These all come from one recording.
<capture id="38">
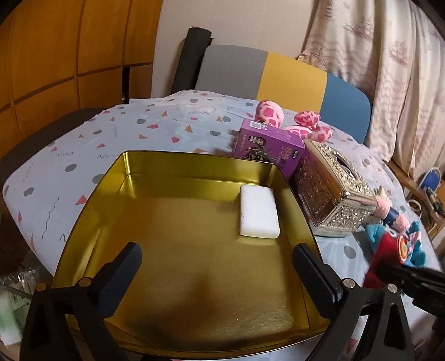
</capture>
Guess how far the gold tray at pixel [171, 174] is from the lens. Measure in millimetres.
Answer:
Roughly 314mm
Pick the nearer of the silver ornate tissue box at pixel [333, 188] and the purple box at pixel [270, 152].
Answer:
The silver ornate tissue box
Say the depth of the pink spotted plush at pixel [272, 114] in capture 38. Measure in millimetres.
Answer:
Roughly 389mm
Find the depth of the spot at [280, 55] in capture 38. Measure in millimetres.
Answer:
Roughly 857mm
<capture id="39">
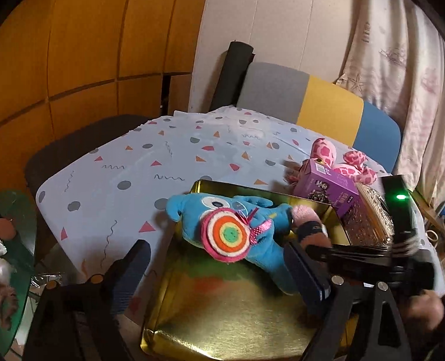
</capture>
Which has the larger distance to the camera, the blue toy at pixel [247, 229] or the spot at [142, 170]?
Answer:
The spot at [142, 170]
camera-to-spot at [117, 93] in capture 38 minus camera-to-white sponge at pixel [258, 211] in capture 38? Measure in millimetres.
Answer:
Roughly 689mm
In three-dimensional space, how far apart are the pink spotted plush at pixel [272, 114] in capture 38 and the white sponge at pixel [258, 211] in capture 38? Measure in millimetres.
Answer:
Roughly 246mm
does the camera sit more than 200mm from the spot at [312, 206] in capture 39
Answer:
Yes
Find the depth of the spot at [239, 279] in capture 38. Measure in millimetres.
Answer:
Roughly 194mm
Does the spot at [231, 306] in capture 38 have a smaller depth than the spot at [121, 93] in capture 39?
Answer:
Yes
